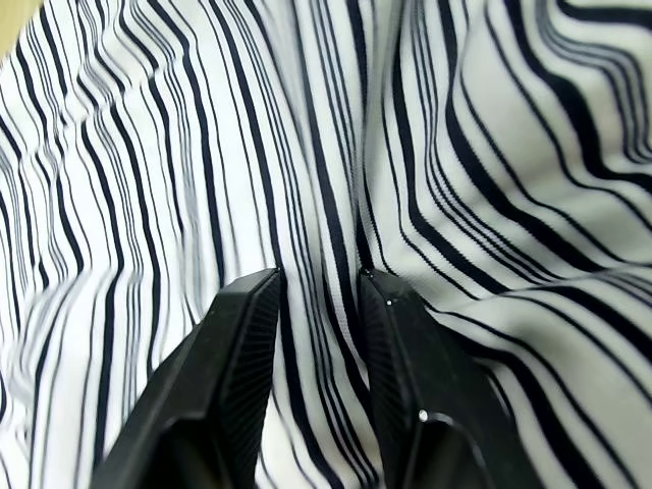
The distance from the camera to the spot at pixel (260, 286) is 8.0 centimeters.
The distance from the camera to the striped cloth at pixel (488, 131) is 7.6 centimeters.
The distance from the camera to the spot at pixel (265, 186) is 11.0 centimeters.
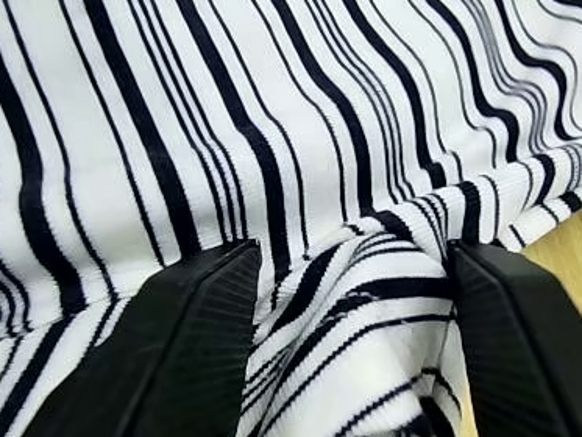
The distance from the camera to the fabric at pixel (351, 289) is 9.2 centimeters.
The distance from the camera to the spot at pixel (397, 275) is 9.2 centimeters.
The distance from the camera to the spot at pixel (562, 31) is 13.4 centimeters.
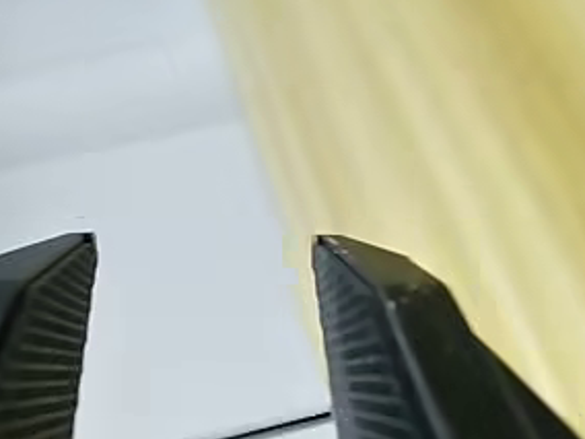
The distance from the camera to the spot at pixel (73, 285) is 8.1 centimeters.
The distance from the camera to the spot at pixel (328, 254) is 9.2 centimeters.
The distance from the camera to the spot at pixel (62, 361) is 7.7 centimeters.
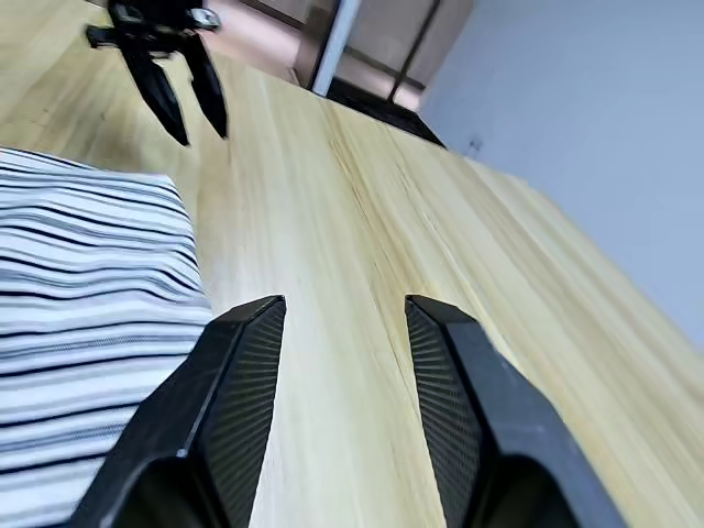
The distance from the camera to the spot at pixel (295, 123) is 48.1 centimeters.
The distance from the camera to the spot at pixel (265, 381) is 8.1 centimeters.
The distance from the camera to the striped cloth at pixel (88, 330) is 16.9 centimeters.
